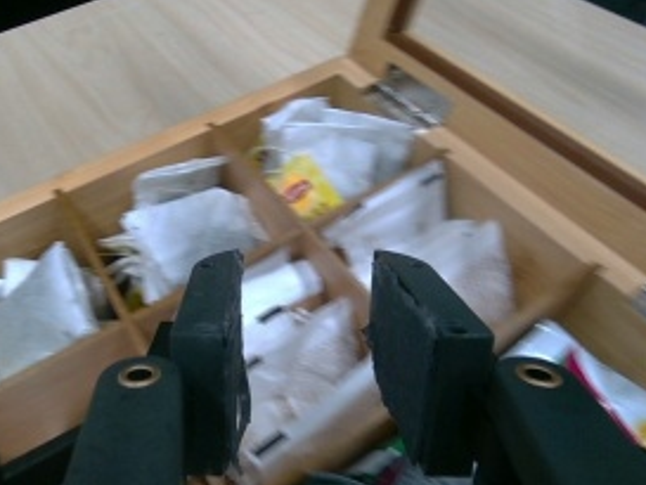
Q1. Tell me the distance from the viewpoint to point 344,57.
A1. Looks like 10.0 inches.

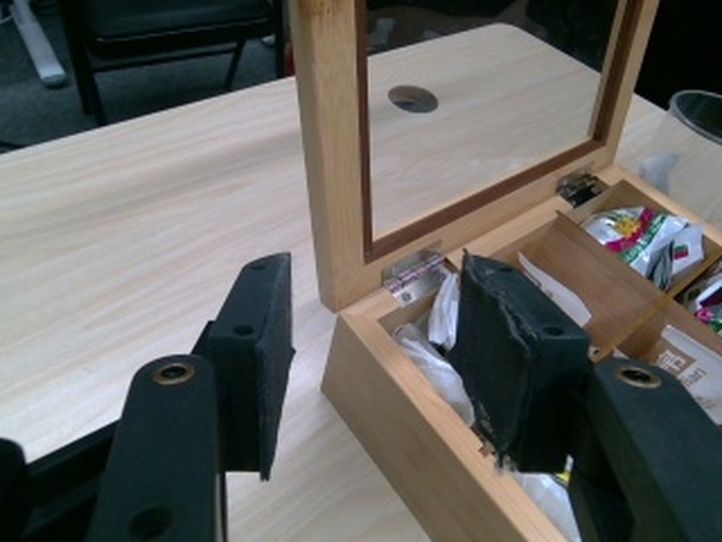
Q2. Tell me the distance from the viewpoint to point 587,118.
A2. Looks like 11.6 inches.

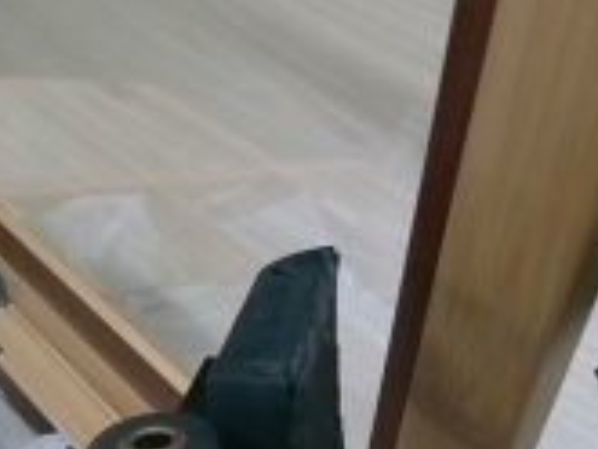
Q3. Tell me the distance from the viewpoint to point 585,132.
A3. Looks like 2.6 inches.

